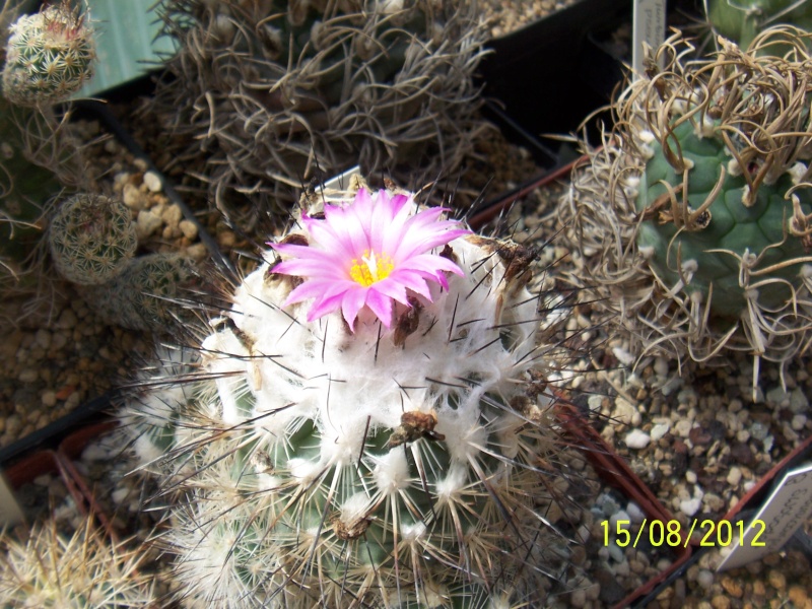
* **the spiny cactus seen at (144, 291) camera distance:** 251 millimetres
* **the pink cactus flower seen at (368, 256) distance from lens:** 186 millimetres
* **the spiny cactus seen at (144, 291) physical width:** 24 millimetres
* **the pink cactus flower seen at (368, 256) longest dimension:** 32 millimetres
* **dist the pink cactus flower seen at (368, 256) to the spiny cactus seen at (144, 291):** 84 millimetres
